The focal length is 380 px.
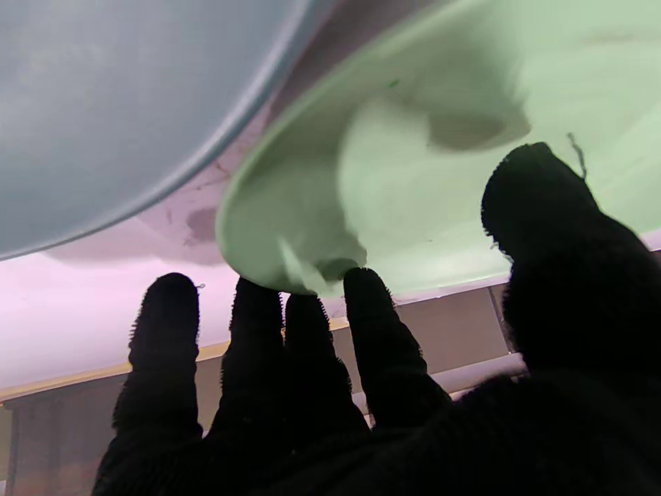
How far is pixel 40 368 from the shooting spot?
0.25m

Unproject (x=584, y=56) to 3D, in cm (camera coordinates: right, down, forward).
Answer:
(6.2, -4.7, 9.3)

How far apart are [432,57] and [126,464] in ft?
0.36

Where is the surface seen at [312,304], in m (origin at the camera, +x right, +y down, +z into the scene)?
(-0.007, 0.023, 0.152)

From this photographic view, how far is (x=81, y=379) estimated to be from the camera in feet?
0.99

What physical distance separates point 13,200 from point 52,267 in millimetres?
69

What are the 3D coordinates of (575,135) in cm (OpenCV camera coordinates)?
(8.2, -3.7, 12.7)

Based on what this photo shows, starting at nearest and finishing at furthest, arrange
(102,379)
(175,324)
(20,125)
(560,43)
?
(20,125) < (560,43) < (175,324) < (102,379)

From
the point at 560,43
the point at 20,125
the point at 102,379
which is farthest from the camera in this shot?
the point at 102,379

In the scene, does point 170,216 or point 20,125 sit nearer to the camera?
point 20,125

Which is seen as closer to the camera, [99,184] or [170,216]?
[99,184]

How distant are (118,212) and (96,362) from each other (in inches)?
9.54

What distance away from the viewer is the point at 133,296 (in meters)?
0.18

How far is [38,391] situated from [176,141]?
1.116 ft

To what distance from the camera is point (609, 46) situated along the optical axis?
92 millimetres

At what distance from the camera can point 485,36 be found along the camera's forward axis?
0.261 ft

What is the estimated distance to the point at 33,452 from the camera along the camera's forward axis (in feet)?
0.92

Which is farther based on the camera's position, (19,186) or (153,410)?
(153,410)

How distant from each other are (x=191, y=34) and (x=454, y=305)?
0.34m

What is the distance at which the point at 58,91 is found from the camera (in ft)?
0.20

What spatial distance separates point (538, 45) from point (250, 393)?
0.371ft

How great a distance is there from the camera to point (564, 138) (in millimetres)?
127

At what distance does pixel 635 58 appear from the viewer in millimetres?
97
